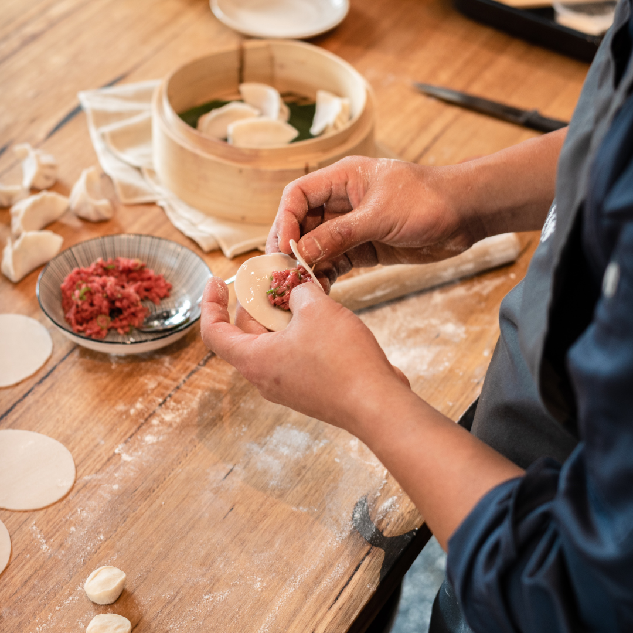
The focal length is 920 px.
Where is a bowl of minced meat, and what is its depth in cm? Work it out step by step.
Location: (120, 291)
Edges: (39, 302), (210, 276)
Size in the image = √((210 − 39)² + (302 − 276)²) = 173 px
Actual size ≈ 15.7 cm
Distance from the camera = focal length × actual size ÷ size in the image = 920 × 15.7 ÷ 173 = 83.5 cm
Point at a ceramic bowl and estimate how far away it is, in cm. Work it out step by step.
Location: (133, 248)
Edges: (37, 293), (206, 281)
Size in the image = √((206 − 37)² + (293 − 281)²) = 169 px
Actual size ≈ 15.9 cm
Distance from the camera = focal length × actual size ÷ size in the image = 920 × 15.9 ÷ 169 = 86.6 cm
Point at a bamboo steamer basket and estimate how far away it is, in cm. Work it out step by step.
Location: (247, 167)
Edges: (156, 169), (364, 80)
Size in the image = √((364 − 156)² + (169 − 80)²) = 226 px
Actual size ≈ 23.4 cm
Distance from the camera = focal length × actual size ÷ size in the image = 920 × 23.4 ÷ 226 = 95.3 cm
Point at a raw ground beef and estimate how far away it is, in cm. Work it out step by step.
Location: (109, 296)
Edges: (64, 310), (166, 281)
Size in the image = √((166 − 64)² + (310 − 281)²) = 106 px
Actual size ≈ 9.6 cm
Distance from the camera = focal length × actual size ÷ size in the image = 920 × 9.6 ÷ 106 = 83.3 cm
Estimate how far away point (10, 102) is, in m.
1.050
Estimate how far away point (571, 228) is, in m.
0.559
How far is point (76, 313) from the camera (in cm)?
81.9
